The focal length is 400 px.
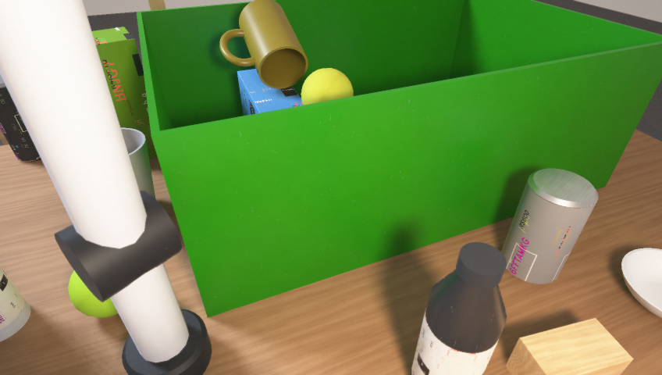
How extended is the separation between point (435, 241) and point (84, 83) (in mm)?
422

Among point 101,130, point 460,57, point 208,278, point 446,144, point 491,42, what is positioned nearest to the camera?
point 101,130

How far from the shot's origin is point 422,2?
75.0cm

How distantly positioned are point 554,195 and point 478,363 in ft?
0.637

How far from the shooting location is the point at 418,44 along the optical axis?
2.619ft

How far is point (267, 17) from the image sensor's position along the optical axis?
0.508 meters

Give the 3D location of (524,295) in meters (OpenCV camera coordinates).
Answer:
(0.217, 0.121, 0.445)

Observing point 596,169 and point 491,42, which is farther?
point 491,42

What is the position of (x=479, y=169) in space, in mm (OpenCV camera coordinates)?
(174, -21, 463)

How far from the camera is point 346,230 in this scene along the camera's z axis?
430mm

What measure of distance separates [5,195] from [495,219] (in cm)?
70.9

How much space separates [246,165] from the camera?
33.4 cm

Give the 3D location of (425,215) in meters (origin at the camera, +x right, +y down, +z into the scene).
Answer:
(0.113, 0.033, 0.471)

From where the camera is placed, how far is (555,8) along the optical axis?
1.996ft

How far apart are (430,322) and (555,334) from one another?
14.2 centimetres

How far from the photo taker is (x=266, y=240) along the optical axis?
392 mm

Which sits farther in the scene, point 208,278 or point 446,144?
point 446,144

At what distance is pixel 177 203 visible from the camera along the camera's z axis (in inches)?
12.95

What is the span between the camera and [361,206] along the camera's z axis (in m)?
0.418

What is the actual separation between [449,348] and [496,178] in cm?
26.3

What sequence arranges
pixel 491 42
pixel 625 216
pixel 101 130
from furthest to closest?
pixel 491 42, pixel 625 216, pixel 101 130

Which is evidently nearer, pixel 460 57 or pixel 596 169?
pixel 596 169

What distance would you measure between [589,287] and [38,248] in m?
0.670
